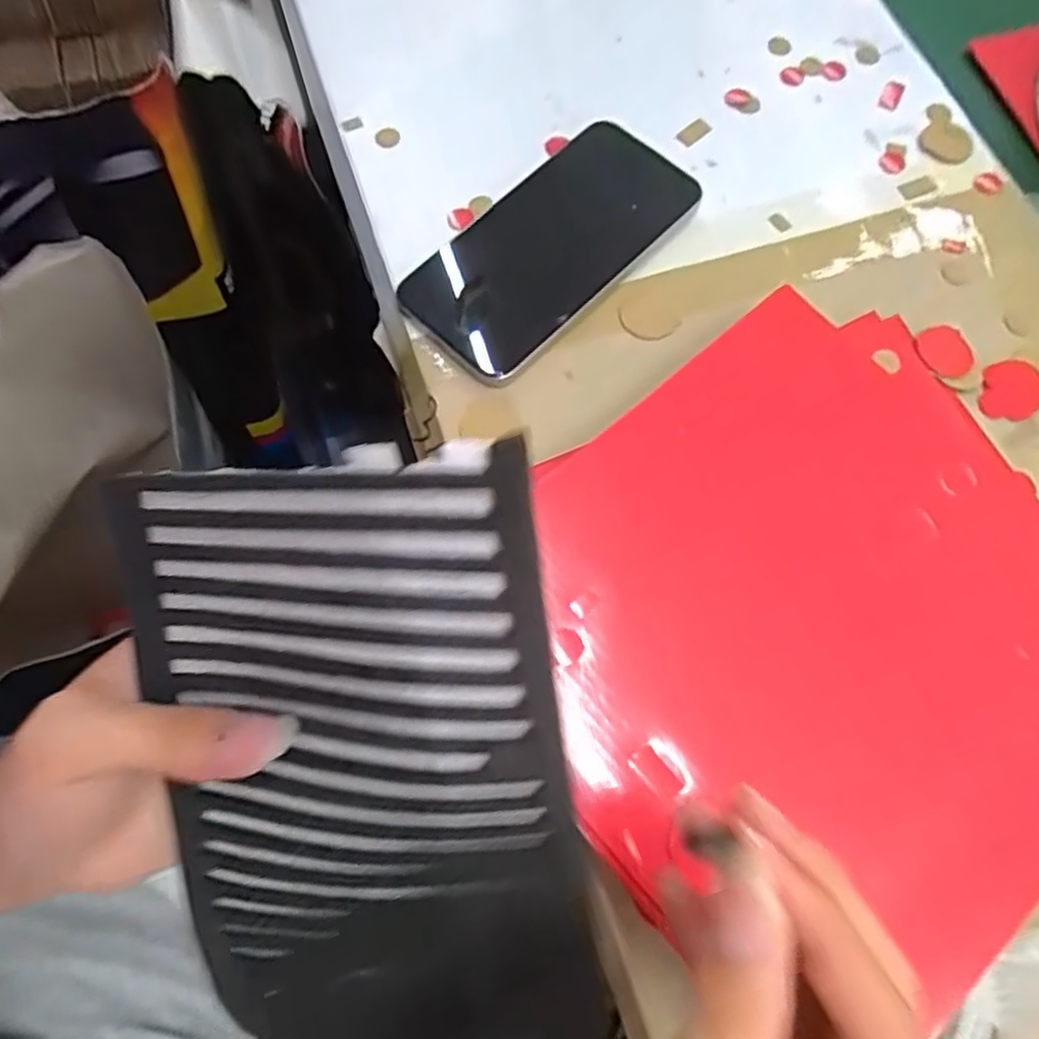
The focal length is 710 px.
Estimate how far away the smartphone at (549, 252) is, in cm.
35.6
